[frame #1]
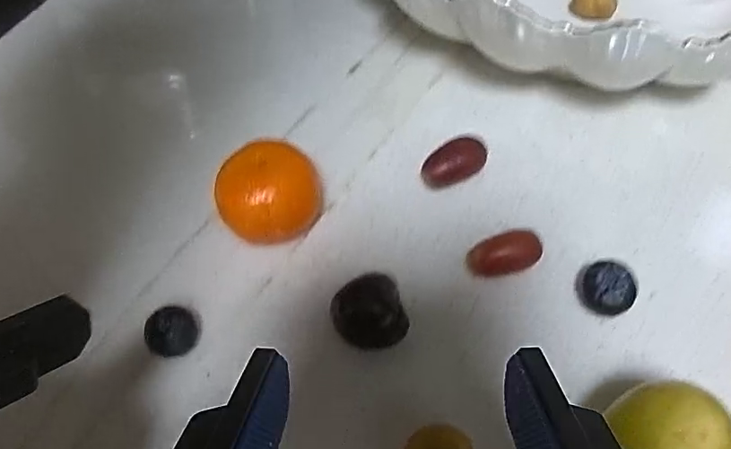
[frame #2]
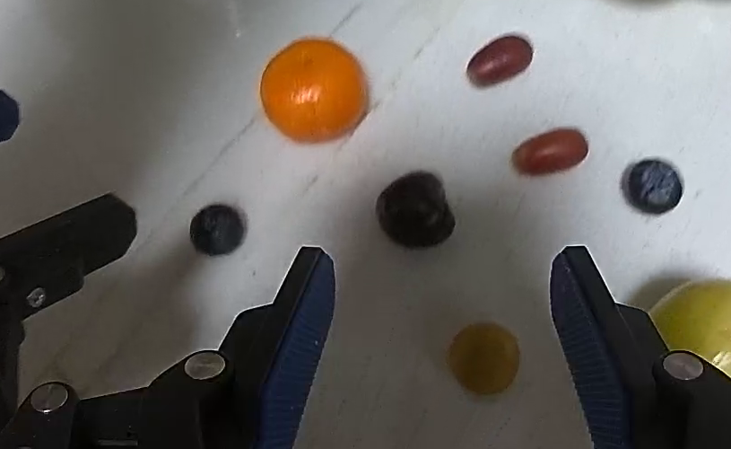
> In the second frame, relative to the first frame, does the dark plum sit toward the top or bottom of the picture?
Top
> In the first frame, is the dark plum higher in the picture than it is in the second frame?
No
